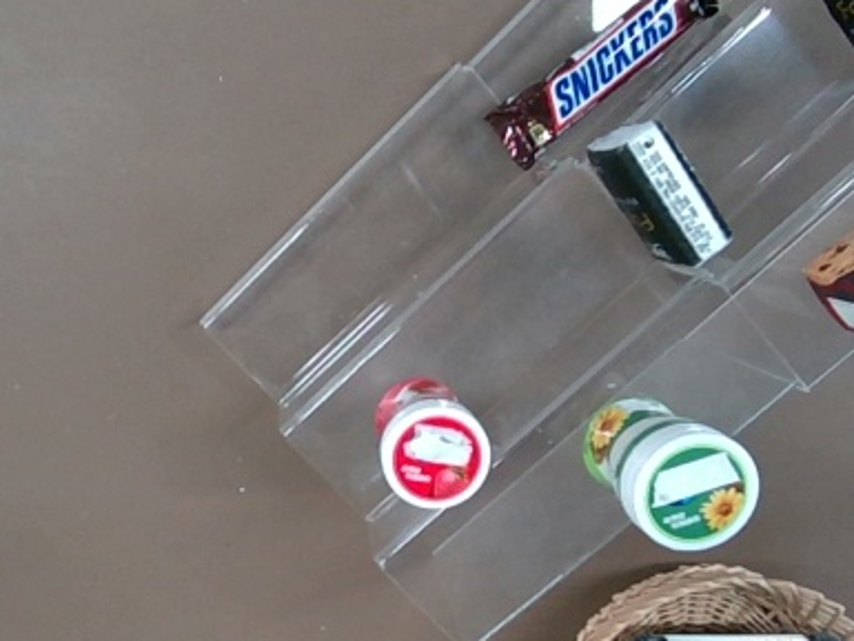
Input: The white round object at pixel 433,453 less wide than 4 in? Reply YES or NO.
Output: YES
